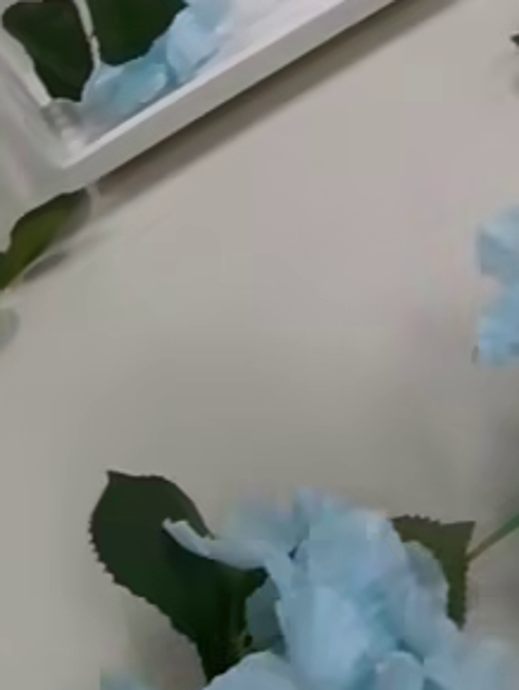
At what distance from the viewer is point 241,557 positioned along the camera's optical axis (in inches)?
12.58

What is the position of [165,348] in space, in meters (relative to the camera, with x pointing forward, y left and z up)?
(0.543, 0.052, -0.002)

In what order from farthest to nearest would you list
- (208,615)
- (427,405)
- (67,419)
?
(67,419) > (427,405) > (208,615)

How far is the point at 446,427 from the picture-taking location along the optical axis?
0.421 meters

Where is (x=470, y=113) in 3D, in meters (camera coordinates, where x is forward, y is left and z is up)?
(0.571, -0.131, 0.145)

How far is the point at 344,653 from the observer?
0.934ft

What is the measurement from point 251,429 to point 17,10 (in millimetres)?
420

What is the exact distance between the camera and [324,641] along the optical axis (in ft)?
0.936

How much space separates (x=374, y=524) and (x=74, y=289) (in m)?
0.357

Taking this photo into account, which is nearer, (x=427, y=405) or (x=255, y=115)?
(x=427, y=405)

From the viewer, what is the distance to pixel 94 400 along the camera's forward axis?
539mm

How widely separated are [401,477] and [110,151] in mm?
349

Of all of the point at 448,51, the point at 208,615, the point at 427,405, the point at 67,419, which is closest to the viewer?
the point at 208,615

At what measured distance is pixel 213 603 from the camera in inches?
12.94

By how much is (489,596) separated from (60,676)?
0.635 ft

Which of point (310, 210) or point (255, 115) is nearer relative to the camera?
point (310, 210)

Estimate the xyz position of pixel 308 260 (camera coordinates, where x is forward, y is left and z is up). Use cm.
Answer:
(54.1, -2.9, 4.9)

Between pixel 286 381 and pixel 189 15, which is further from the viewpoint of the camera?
pixel 189 15

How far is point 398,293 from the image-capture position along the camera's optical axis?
49.1 centimetres

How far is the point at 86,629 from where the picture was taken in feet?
1.424

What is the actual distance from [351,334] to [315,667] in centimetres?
23.3

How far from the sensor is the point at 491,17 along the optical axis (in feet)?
2.072

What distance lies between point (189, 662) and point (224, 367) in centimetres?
16.5
